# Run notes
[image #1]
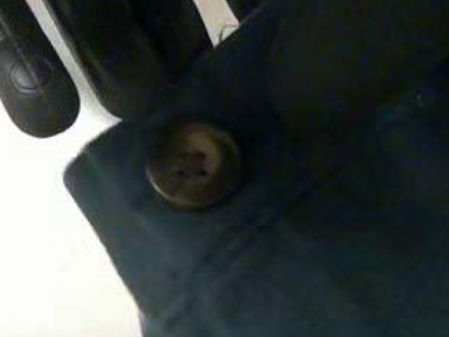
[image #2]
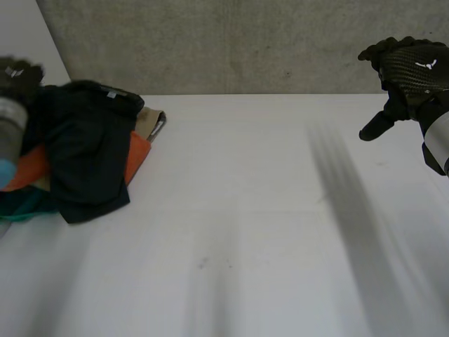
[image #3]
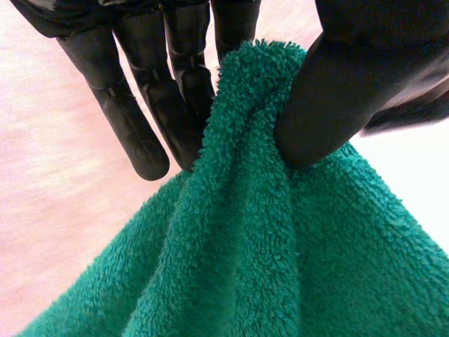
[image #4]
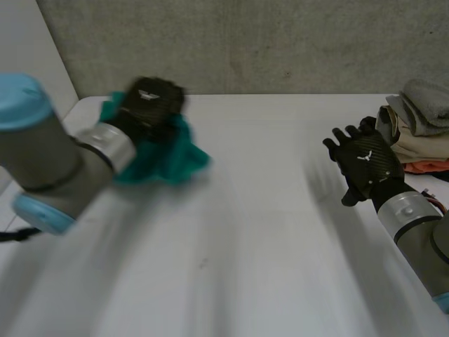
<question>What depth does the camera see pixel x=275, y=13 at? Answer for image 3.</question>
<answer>~85.0 centimetres</answer>
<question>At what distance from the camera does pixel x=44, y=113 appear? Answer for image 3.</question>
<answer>~52.0 centimetres</answer>
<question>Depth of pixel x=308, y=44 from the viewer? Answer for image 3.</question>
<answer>~91.0 centimetres</answer>
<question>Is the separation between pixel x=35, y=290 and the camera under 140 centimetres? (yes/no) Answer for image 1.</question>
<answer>yes</answer>
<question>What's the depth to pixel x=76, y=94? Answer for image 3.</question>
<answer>~55.0 centimetres</answer>
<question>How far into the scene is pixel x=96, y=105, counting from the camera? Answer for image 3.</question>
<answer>~56.7 centimetres</answer>
